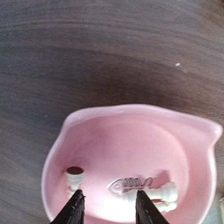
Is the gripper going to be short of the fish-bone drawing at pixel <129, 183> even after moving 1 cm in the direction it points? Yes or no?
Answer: Yes
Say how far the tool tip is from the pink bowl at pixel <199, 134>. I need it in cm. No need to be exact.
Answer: 7
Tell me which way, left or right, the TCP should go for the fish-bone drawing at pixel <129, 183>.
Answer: right
